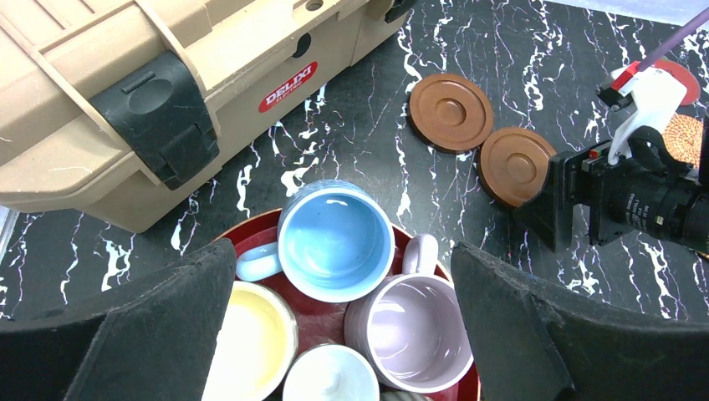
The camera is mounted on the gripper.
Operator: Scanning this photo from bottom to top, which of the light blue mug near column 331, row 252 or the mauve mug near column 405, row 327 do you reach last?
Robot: the light blue mug
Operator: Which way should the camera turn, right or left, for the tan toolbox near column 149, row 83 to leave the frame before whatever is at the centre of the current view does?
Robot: right
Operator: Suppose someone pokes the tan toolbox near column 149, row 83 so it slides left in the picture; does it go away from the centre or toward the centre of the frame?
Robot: away from the centre
